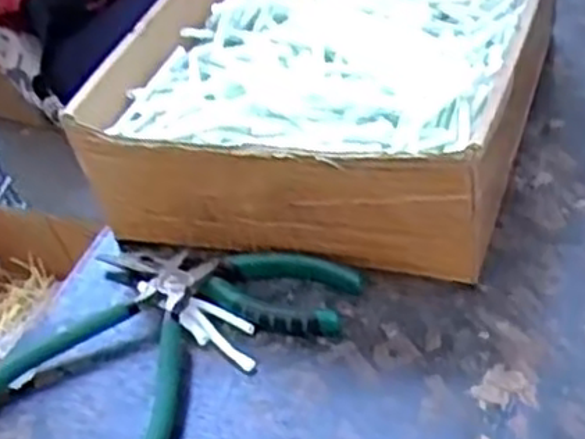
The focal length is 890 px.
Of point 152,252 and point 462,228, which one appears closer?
point 462,228

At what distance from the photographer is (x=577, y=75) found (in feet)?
2.171

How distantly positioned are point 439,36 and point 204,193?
0.204 metres

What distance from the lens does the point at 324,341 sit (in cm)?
48.0

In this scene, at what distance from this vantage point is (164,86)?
57.4 centimetres

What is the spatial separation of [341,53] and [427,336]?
205 millimetres

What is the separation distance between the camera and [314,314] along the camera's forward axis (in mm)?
482

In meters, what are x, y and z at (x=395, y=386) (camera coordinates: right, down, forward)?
(0.053, 0.086, 0.449)

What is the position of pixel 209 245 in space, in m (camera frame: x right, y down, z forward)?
(-0.048, 0.016, 0.547)

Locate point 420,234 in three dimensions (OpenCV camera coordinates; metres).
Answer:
(0.070, 0.008, 0.482)

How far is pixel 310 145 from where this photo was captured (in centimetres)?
48.1

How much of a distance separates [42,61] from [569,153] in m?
0.670

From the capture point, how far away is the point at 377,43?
59.9 cm

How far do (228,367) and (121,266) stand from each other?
107 mm

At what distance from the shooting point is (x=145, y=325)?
0.507m

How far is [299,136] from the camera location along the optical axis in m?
0.494

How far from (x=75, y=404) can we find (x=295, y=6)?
12.80 inches

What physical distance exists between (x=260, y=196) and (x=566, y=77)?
11.52 inches

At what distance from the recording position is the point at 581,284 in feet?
1.592
